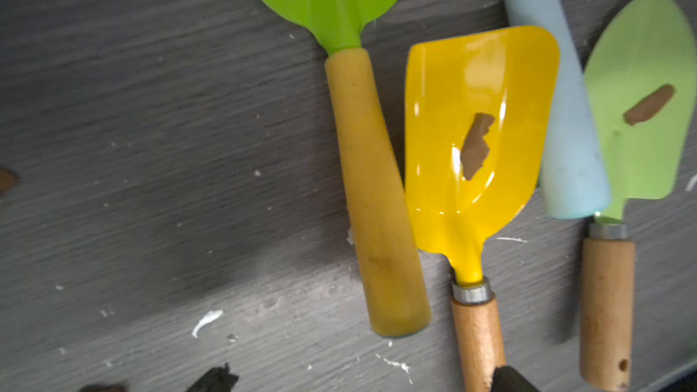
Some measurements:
Operator: After turning the image 90 degrees counterclockwise, is the pale green trowel at pixel column 642, row 150 below or above the yellow trowel at pixel column 472, row 84?
Robot: above
Operator: If y grows downward from the top of the photo, does the yellow trowel at pixel column 472, row 84 have a smaller y than the pale green trowel at pixel column 642, row 150?
Robot: yes
Operator: Which one, the yellow trowel at pixel column 472, row 84 or the pale green trowel at pixel column 642, row 150, is not the leftmost of the two?
Robot: the pale green trowel
